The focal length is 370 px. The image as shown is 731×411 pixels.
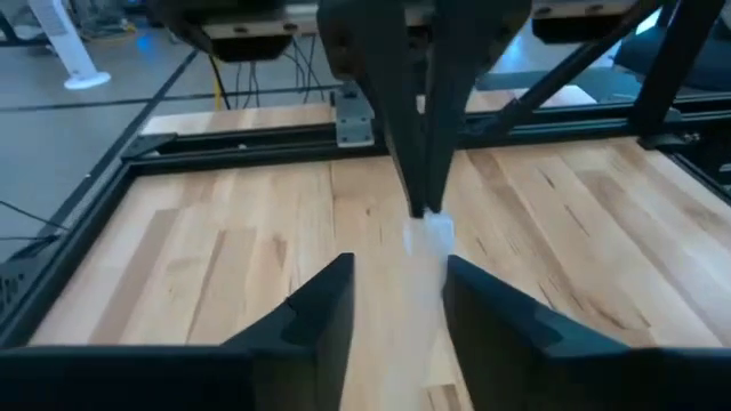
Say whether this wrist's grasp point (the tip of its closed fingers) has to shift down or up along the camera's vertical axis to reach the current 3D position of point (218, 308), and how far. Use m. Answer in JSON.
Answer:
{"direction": "down", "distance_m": 0.073}

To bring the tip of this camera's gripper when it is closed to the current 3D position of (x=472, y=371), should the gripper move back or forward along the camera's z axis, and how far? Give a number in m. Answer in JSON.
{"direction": "back", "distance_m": 0.025}

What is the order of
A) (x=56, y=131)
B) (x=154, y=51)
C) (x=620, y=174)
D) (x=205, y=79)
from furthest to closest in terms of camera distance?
1. (x=154, y=51)
2. (x=205, y=79)
3. (x=56, y=131)
4. (x=620, y=174)

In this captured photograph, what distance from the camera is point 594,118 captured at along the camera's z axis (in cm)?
55.2

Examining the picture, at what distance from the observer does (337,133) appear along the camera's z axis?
52.4cm

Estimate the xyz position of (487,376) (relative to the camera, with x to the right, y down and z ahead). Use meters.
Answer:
(0.025, 0.035, 0.077)

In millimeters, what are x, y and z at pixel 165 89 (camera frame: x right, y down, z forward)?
(-1384, -813, 2498)

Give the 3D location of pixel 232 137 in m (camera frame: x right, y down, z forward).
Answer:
(-0.197, -0.103, 0.533)

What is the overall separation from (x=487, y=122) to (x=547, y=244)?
209 millimetres

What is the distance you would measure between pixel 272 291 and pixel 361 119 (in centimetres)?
29.8

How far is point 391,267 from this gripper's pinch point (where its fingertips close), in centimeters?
26.2

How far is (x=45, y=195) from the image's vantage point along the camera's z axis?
1678mm

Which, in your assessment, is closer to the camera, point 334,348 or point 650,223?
point 334,348

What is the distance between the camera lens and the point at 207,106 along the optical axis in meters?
2.285

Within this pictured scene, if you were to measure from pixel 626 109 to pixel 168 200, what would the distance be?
0.657m

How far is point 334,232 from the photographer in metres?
0.409

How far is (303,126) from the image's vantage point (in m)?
0.548

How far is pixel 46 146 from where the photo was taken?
2.003m

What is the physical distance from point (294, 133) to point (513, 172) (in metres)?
0.307

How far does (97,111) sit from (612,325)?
9.375 ft

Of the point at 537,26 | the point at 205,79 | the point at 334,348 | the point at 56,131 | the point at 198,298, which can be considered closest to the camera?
the point at 334,348

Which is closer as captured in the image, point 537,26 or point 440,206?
point 440,206

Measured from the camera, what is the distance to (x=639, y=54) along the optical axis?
1.440 m

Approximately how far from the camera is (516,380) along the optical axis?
2.56 inches

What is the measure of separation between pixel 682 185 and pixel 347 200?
0.404 m

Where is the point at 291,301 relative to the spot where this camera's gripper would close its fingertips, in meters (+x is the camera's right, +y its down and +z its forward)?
(-0.025, -0.001, -0.036)

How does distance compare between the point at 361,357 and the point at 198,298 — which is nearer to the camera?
the point at 361,357
